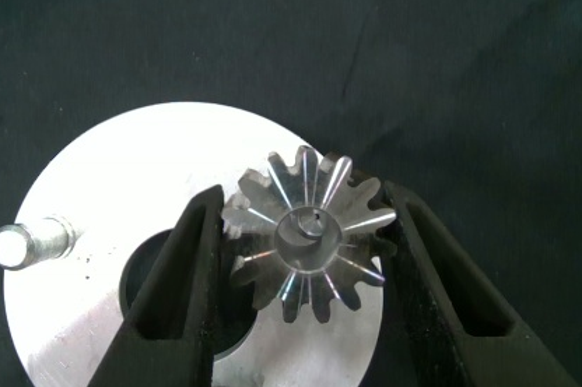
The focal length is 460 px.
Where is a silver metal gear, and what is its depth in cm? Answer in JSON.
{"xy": [301, 220], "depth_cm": 10.5}
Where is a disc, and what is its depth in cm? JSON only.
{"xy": [118, 185], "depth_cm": 15.6}
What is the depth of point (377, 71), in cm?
15.4
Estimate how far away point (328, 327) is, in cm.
15.9
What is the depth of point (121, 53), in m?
0.16
